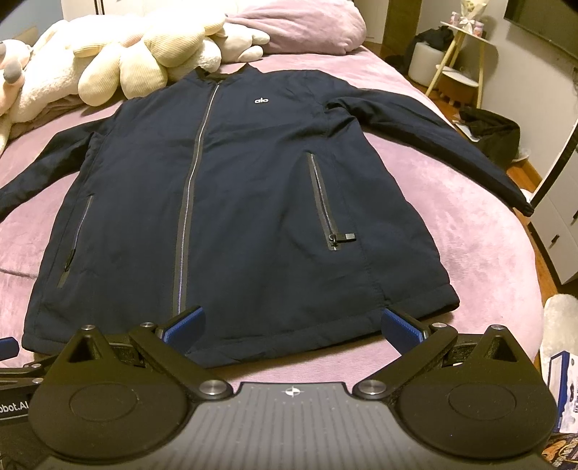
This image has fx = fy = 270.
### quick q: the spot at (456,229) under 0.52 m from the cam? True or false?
true

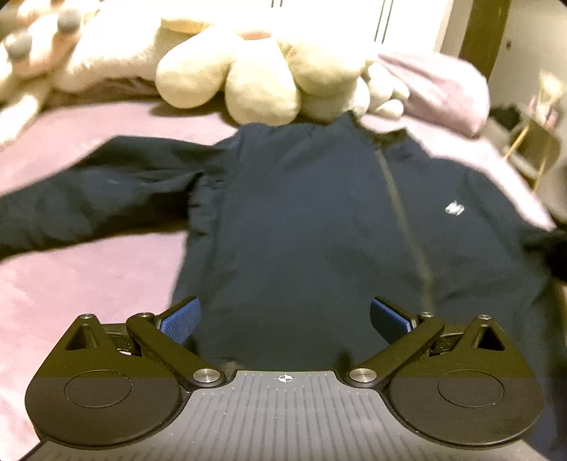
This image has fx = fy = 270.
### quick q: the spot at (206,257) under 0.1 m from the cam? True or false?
false

